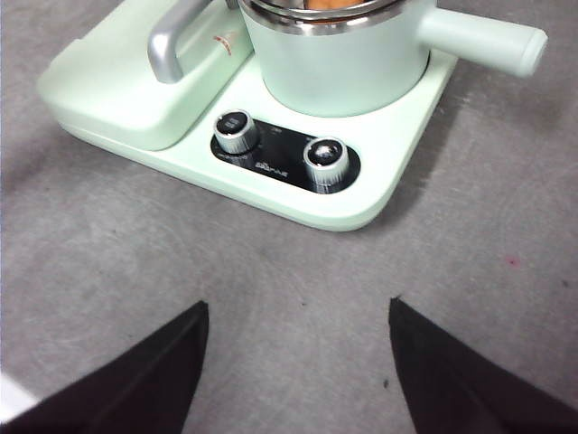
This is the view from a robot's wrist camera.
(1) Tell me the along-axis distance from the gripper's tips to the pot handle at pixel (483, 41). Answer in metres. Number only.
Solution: 0.198
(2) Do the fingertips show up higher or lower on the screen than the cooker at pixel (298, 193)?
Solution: Lower.
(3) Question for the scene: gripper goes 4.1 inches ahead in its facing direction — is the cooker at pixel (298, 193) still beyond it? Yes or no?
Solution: Yes.
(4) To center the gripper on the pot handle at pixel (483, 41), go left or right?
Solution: right
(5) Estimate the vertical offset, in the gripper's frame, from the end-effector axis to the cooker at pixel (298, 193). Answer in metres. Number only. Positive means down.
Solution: 0.024
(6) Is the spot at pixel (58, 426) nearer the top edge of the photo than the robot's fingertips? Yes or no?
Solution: No.
